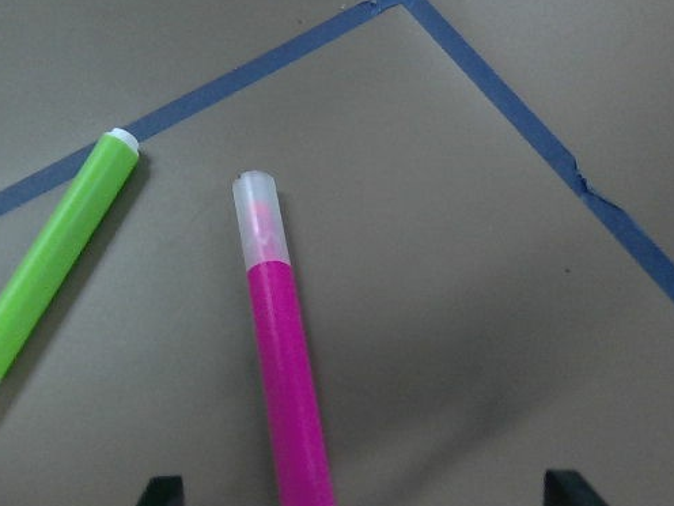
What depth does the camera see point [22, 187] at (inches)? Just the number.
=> 9
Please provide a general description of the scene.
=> Two marker-like objects, one bright green and one magenta with a translucent whitish end, lie on a plain greyish-brown surface. Strips of blue tape on the surface meet at a corner near the top of the view. The dark tips of the gripper are visible at the bottom edge.
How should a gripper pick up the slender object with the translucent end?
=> It should close its jaws gently across the narrow width of the solid-coloured body.
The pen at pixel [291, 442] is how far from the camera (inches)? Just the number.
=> 8
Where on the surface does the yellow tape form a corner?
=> The tape is blue, not yellow; its corner is near the top.
